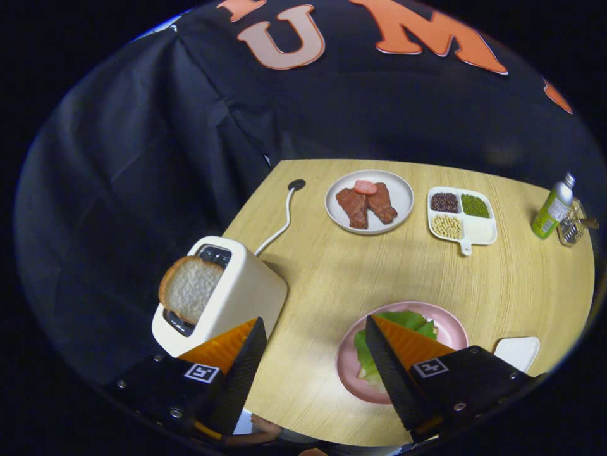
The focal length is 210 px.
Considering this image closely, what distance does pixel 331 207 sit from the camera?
492 millimetres

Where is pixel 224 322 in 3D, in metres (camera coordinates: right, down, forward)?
(-0.100, 0.133, 0.220)

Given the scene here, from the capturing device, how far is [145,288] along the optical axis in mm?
595

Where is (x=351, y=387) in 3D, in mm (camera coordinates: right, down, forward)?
(67, 266, 208)

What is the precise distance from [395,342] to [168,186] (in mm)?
893

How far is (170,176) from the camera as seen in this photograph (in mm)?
695

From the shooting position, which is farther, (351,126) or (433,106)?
(351,126)

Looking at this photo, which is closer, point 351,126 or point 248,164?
point 351,126

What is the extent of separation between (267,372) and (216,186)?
2.900 ft

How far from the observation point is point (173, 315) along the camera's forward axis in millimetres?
232

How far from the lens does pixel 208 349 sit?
0.088 metres

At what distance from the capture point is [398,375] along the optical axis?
6.2 centimetres

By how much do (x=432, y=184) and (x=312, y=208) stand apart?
0.328m

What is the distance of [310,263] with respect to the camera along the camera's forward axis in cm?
42.2

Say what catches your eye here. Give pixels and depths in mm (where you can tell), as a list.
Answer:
- pink plate [453, 326]: 216 mm
- white tray [518, 351]
- white plate [403, 190]: 453 mm
- cream toaster [238, 291]: 244 mm
- green bottle [551, 209]
- wooden table [339, 272]: 386 mm

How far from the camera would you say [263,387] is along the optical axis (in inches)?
10.40

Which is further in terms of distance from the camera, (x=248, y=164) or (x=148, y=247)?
(x=248, y=164)

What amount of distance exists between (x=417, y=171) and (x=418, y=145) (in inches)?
5.35
